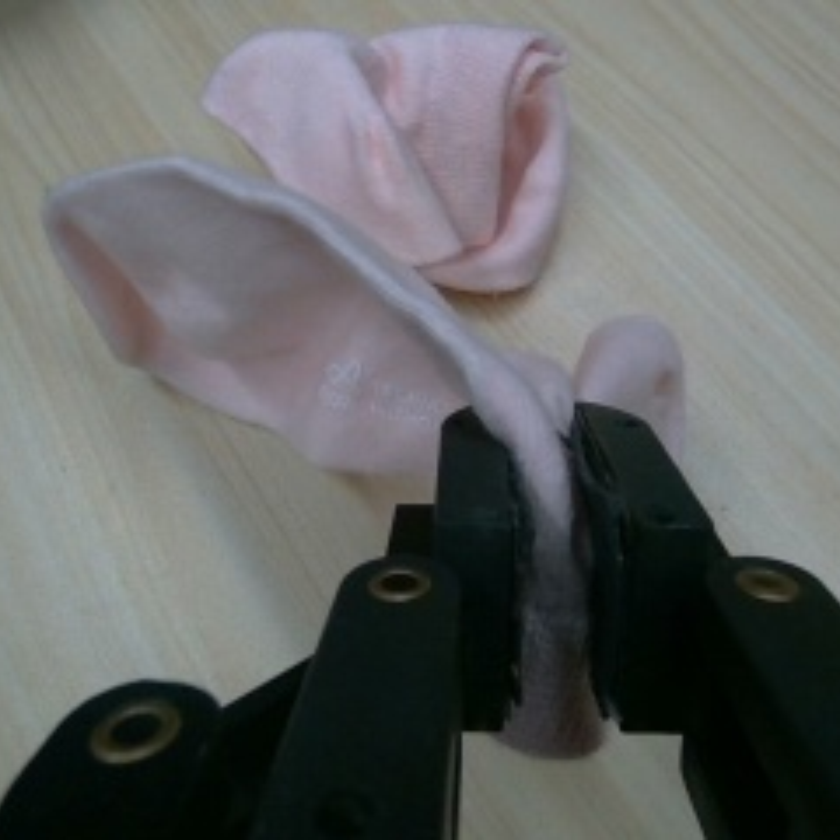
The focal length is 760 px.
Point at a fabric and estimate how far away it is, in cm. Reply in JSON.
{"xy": [407, 124], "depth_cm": 17.0}
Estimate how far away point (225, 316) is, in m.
0.151
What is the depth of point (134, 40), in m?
0.227
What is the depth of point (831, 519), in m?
0.171
